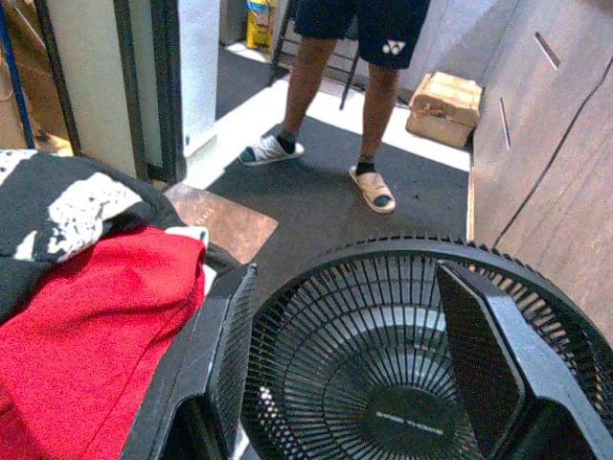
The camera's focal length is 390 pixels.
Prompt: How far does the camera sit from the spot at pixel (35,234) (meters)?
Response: 0.207 meters

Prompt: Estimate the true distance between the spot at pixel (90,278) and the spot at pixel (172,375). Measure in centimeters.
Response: 17.0 centimeters

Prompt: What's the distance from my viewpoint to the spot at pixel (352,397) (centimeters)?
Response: 34.5 centimeters

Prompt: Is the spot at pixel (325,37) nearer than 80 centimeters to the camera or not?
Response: no

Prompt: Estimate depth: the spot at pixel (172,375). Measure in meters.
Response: 0.071 meters

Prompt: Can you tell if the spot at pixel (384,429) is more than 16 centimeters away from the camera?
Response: yes

